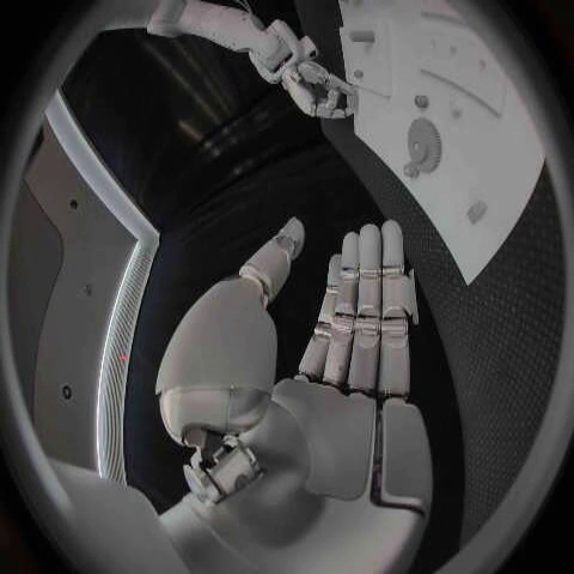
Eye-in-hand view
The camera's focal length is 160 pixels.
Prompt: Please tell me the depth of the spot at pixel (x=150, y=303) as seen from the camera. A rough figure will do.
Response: Depth: 111 centimeters.

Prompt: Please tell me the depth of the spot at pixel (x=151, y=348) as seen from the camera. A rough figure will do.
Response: Depth: 89 centimeters.

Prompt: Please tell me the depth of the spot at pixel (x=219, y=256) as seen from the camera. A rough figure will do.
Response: Depth: 104 centimeters.

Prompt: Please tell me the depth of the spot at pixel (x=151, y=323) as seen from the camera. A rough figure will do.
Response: Depth: 100 centimeters.

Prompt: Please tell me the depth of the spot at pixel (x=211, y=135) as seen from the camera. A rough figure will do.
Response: Depth: 105 centimeters.

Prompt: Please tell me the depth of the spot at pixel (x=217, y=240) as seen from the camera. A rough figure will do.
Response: Depth: 113 centimeters.

